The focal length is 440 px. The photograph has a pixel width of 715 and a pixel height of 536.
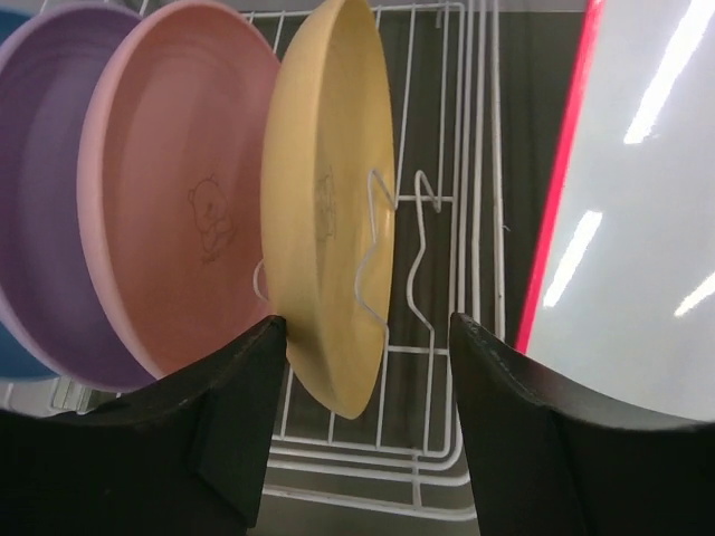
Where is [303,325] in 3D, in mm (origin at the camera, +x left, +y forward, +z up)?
(20, 146, -19)

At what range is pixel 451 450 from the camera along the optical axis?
27.9 cm

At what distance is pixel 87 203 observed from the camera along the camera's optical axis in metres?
0.165

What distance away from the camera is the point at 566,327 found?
216 millimetres

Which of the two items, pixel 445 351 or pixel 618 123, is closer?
pixel 618 123

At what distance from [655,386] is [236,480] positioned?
0.706 ft

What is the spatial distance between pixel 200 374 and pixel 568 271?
0.581 ft

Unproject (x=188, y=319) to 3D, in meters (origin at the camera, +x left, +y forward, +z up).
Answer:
(0.088, 0.219, -0.026)

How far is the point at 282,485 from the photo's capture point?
0.931ft

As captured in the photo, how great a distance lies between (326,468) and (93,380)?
14.8cm

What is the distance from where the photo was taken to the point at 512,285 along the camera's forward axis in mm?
308

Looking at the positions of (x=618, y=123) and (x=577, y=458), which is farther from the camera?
(x=618, y=123)

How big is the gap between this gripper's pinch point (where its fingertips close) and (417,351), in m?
0.155

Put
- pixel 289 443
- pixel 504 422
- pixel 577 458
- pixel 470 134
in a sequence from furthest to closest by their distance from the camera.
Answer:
pixel 470 134 → pixel 289 443 → pixel 504 422 → pixel 577 458

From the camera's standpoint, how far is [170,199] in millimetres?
213

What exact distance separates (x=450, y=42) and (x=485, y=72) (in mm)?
43

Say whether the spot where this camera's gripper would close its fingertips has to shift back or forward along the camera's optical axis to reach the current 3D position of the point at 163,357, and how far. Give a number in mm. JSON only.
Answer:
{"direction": "forward", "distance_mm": 48}

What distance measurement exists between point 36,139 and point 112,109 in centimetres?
5.9

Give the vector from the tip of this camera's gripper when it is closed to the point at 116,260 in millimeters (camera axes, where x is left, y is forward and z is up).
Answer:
(104, 33, 22)

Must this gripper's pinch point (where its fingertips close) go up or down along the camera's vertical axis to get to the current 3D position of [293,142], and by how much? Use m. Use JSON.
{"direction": "up", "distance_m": 0.059}

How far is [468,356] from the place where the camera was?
11.3 cm

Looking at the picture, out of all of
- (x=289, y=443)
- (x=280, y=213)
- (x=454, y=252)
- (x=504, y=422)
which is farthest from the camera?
(x=454, y=252)

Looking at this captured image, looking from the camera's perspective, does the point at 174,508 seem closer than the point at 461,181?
Yes

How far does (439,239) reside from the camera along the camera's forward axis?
1.057 ft

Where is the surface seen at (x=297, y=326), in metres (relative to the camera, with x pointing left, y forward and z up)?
(0.022, 0.147, -0.019)

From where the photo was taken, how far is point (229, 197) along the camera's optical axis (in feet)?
0.831
